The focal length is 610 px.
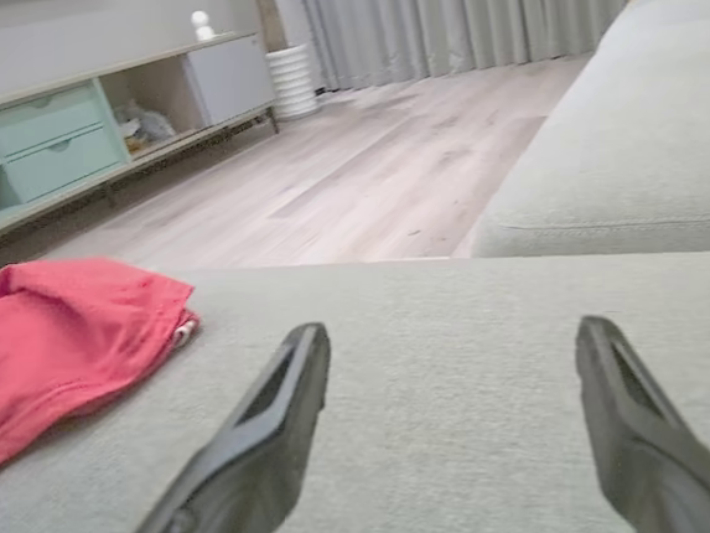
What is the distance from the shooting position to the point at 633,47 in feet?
3.718

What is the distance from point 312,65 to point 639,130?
3.782 m

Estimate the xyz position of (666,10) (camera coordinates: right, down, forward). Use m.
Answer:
(0.836, -0.694, 1.571)

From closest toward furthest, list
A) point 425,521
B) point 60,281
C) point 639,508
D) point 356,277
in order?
point 639,508, point 425,521, point 60,281, point 356,277

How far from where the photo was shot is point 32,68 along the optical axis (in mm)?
2563

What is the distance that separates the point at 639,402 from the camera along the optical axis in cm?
8.5

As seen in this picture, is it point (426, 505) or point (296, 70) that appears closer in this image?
point (426, 505)

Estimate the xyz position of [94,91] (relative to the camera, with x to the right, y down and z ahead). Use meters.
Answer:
(-0.925, -0.628, 2.376)

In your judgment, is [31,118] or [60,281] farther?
[31,118]

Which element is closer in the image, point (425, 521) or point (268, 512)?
point (268, 512)

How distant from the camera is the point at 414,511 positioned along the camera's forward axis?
0.762 feet

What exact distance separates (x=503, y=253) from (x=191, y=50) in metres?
2.484

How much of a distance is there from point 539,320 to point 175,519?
0.286m

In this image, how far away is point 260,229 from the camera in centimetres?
190.6

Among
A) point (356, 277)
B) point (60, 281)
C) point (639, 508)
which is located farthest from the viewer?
point (356, 277)

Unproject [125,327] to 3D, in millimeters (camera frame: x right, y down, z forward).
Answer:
(-139, 38, 398)

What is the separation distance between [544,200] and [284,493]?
561 mm

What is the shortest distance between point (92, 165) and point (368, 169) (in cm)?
99.5

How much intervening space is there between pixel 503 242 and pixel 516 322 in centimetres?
28.2

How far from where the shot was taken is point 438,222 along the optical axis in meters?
1.593

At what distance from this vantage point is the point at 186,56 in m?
2.746

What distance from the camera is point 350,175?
2.221 m

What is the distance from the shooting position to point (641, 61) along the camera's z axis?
3.240 ft
